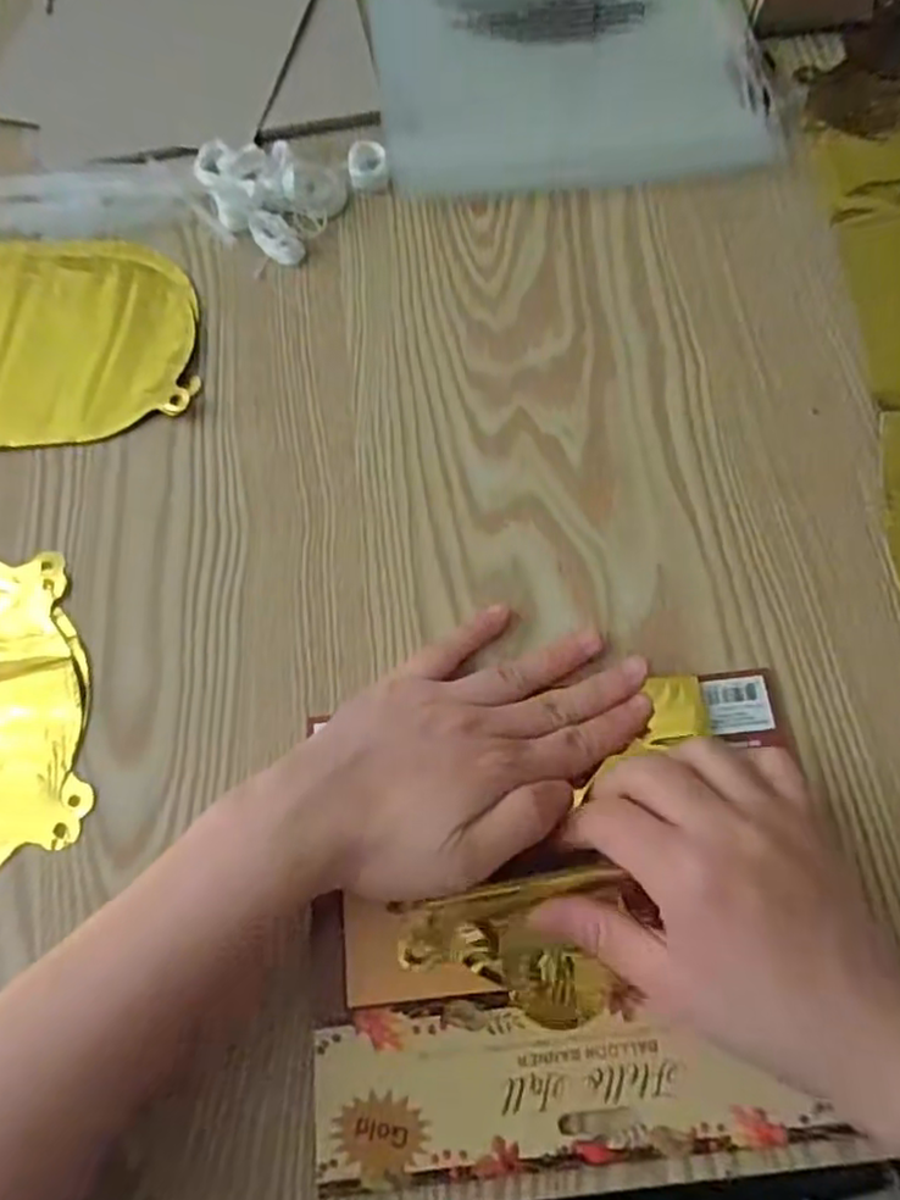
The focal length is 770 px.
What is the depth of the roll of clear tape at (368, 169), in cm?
42.3
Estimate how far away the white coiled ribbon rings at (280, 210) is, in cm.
40.8
